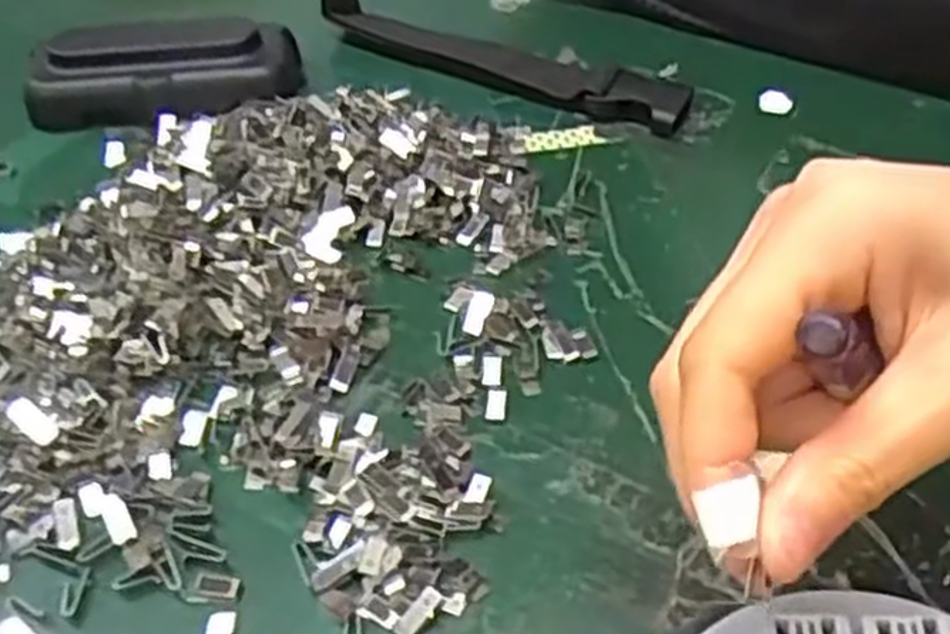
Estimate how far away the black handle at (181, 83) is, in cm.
43.2
